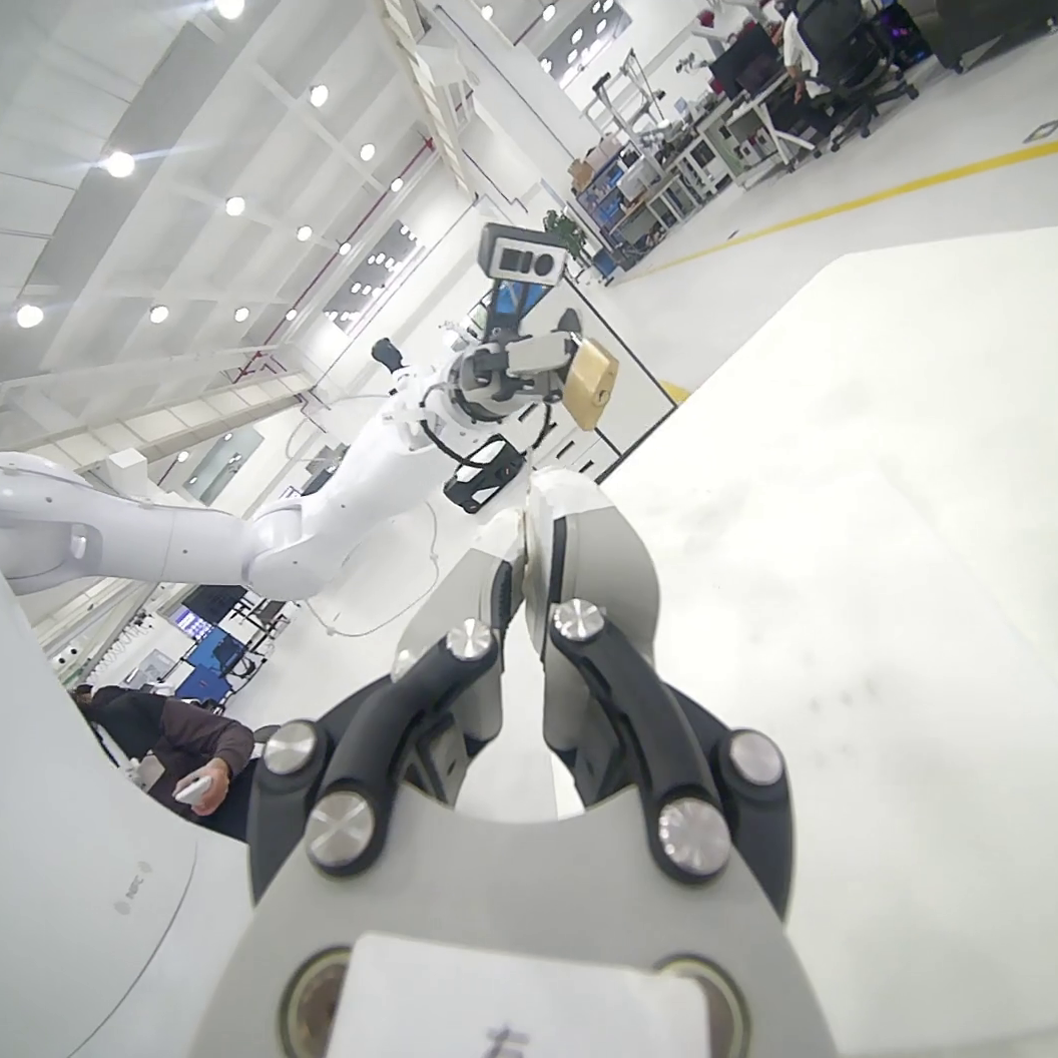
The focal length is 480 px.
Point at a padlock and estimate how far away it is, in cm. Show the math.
Pixel: (590, 384)
Opposite edges: (575, 421), (603, 348)
Apparent size = √((603 − 575)² + (421 − 348)²) = 78 px
Real size ≈ 4.6 cm
Distance from the camera = focal length × real size ÷ apparent size = 480 × 4.6 ÷ 78 = 28.3 cm
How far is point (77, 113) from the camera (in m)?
2.508
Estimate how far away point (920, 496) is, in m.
0.298
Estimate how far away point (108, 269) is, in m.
3.647
